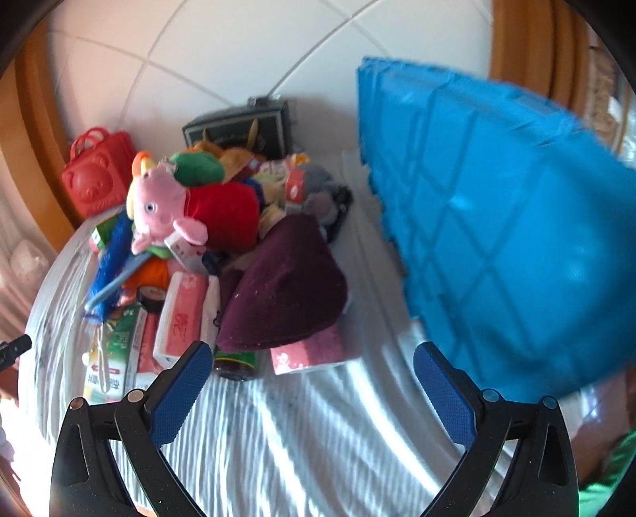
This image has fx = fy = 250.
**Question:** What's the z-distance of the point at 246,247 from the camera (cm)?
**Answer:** I'd estimate 31.7 centimetres.

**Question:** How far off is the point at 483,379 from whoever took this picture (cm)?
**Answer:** Roughly 11.4 centimetres.

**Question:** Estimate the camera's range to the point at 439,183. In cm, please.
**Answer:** That's 15.3 centimetres.

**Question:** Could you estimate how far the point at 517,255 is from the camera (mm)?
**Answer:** That's 84 millimetres.

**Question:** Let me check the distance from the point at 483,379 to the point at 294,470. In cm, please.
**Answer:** About 21.3 centimetres, straight-line.

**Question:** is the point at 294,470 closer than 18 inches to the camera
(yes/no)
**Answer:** Yes

